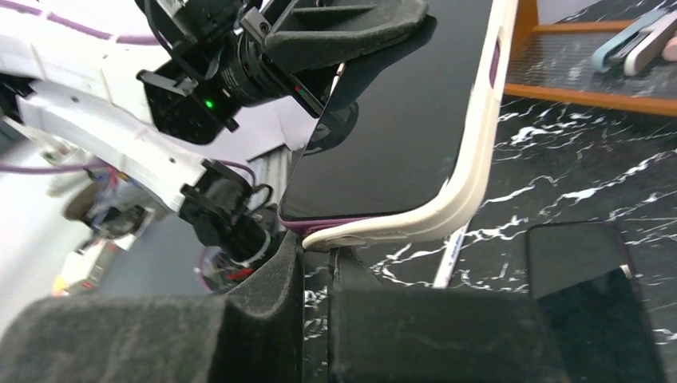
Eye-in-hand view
Of the spot at pixel x=160, y=276 and the spot at pixel x=239, y=198, the more remote from the camera is the spot at pixel x=160, y=276.
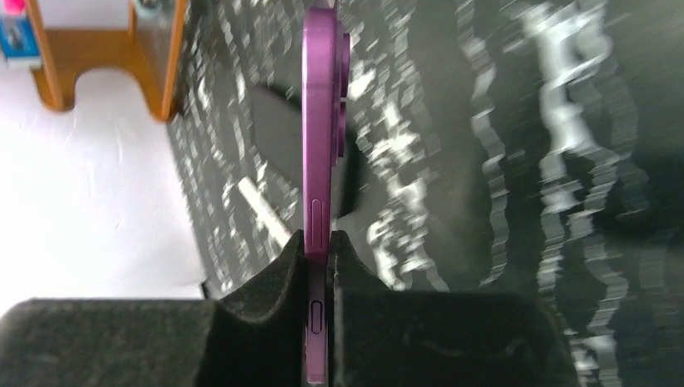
Of the spot at pixel x=657, y=134 and the spot at pixel x=374, y=73, the more remote from the camera is the spot at pixel x=374, y=73.
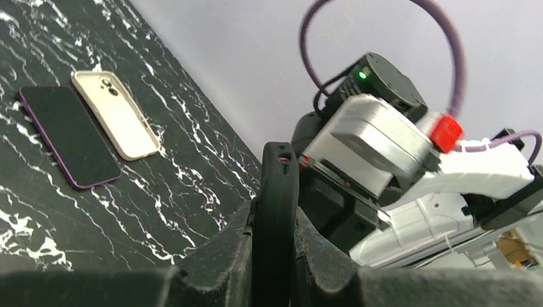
Of the spot at pixel x=161, y=157 and the spot at pixel x=388, y=149, the more remote from the camera is the spot at pixel x=161, y=157.
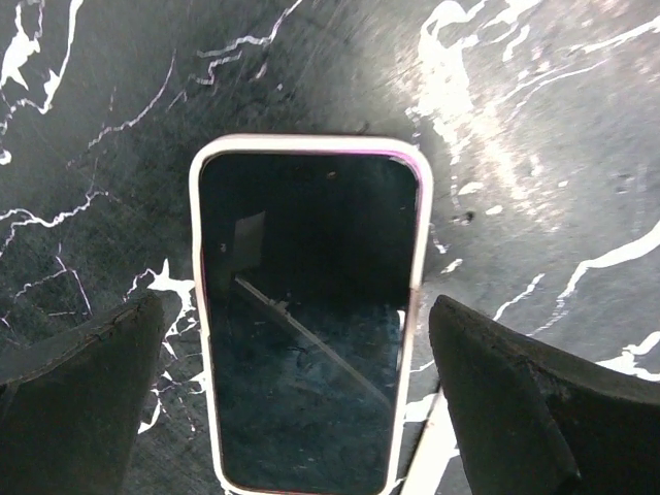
Of the spot at pixel x=161, y=283 and the spot at pixel x=271, y=35, the more remote from the camera is the spot at pixel x=161, y=283.
